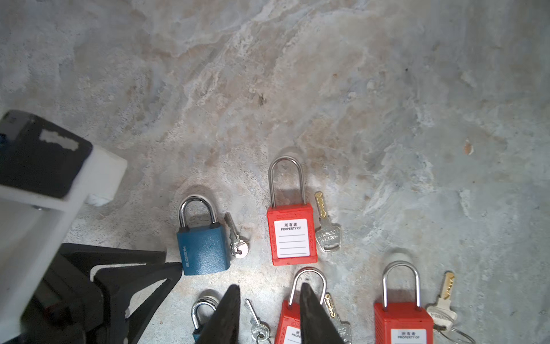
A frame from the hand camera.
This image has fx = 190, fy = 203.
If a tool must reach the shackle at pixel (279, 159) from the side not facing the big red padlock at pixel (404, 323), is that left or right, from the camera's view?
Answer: left
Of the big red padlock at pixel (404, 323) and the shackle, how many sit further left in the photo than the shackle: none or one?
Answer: none
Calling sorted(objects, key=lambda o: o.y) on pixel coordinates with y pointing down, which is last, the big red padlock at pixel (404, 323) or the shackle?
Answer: the big red padlock
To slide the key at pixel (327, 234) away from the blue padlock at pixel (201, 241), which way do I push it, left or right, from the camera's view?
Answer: right
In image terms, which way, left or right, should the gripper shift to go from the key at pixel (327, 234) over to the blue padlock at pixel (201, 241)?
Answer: left
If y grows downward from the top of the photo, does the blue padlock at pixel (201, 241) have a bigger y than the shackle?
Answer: yes
